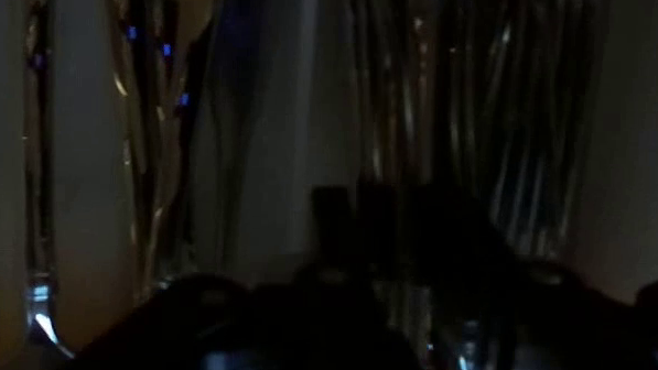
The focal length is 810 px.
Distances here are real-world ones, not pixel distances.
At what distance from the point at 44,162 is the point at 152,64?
0.110ft

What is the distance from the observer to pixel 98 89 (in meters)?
0.18

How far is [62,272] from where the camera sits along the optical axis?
0.614 feet

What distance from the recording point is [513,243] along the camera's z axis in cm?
18.6

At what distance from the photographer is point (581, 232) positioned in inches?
7.19

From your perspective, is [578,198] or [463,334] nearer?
[463,334]

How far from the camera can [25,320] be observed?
0.19 meters

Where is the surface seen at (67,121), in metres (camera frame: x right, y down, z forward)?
(-0.059, -0.014, 0.178)

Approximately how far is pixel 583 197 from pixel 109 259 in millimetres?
106

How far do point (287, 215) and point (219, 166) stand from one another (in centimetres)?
1.9

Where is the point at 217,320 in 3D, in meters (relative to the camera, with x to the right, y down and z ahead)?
(-0.016, 0.019, 0.114)

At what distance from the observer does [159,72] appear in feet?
0.58

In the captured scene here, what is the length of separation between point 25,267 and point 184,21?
68 millimetres

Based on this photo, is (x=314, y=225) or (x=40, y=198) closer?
(x=314, y=225)

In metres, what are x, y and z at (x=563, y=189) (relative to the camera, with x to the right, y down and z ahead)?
(0.050, 0.001, 0.181)

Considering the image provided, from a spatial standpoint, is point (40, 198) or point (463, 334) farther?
point (40, 198)

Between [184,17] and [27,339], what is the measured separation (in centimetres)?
8.6

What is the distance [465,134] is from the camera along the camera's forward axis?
18.2cm

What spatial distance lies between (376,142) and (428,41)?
25 millimetres

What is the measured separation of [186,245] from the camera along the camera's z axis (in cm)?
18.6

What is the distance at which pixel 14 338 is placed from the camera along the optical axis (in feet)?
0.60
